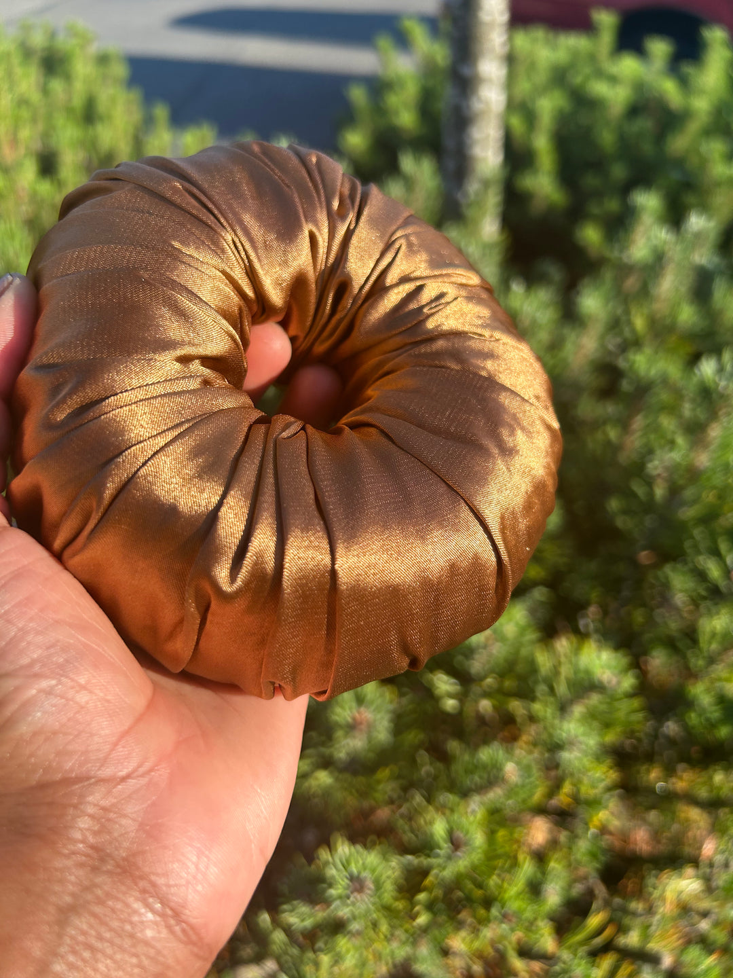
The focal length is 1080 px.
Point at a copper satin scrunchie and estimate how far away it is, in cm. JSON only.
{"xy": [248, 479], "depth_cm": 21.3}
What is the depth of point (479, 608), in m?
0.22
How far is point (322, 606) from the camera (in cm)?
21.0
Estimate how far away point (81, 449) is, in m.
0.21
